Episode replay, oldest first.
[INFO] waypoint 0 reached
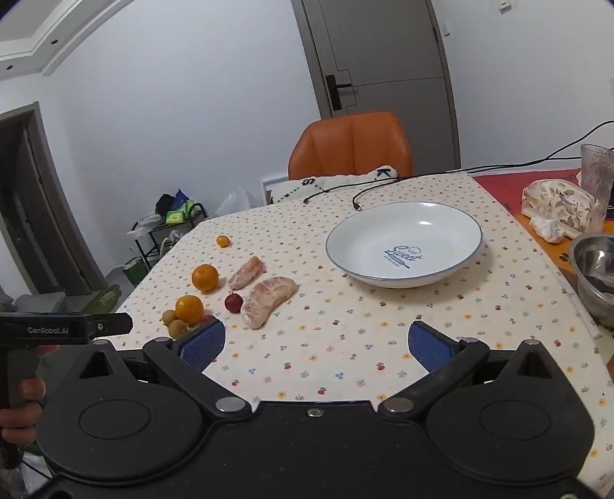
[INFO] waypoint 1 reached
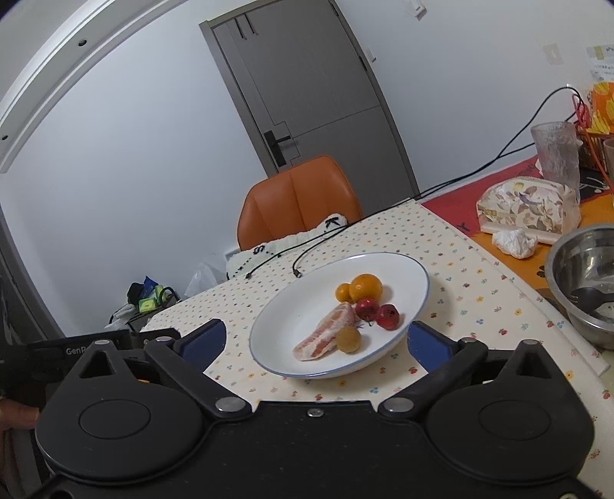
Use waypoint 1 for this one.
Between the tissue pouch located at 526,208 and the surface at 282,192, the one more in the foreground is the tissue pouch located at 526,208.
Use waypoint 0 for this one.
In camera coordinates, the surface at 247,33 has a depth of 1.42 m.
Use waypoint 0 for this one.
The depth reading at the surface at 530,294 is 0.25 m.
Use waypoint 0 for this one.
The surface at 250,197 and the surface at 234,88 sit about 0.76 m from each other.
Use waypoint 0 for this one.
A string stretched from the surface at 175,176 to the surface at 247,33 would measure 1.17 m.
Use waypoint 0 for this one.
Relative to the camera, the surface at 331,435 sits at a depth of 0.05 m.
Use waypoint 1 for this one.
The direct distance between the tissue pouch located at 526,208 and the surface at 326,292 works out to 0.28 m.
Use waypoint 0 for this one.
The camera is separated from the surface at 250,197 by 1.82 m.
